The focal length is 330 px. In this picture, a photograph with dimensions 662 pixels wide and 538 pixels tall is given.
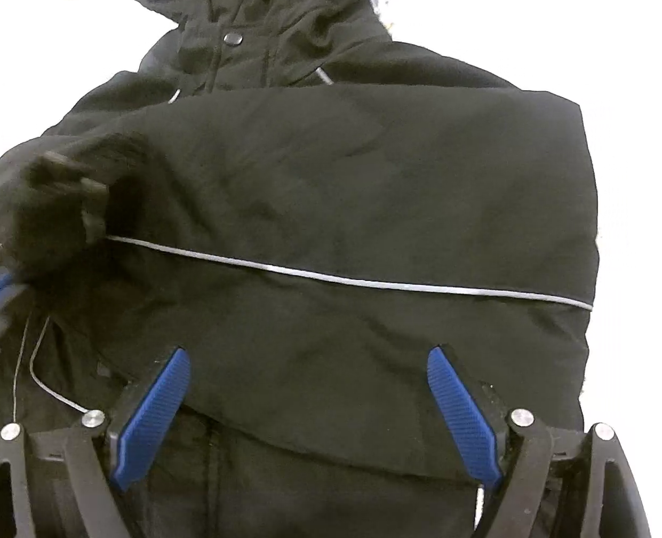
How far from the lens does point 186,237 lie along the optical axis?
191 mm

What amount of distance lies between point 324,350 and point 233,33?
0.940 ft

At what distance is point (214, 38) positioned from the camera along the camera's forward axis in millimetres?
238

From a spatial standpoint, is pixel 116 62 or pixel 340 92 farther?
pixel 116 62

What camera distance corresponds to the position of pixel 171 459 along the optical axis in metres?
0.16

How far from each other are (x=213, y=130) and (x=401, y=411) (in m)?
0.21

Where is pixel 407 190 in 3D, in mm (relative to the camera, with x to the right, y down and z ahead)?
(46, -47, 189)

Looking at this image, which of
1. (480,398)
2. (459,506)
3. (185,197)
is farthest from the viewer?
(185,197)

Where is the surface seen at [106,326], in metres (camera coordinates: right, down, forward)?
(-0.150, 0.040, 0.179)

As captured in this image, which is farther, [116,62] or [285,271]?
[116,62]

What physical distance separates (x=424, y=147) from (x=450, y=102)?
45 mm

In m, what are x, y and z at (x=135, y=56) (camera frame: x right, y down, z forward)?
(-0.234, -0.263, 0.284)

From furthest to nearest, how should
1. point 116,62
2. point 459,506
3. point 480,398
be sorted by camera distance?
point 116,62 → point 459,506 → point 480,398

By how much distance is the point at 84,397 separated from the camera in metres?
0.17

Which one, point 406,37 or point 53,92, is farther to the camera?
point 53,92

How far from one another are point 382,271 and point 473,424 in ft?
0.36

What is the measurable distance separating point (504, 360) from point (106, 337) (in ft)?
0.81

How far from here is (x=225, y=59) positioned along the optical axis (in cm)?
24.1

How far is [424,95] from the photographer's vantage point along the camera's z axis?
201 mm

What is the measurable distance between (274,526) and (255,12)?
0.41 m

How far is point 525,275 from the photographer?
0.17 meters

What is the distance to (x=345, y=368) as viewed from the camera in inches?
6.39

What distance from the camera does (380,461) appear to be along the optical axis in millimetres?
147
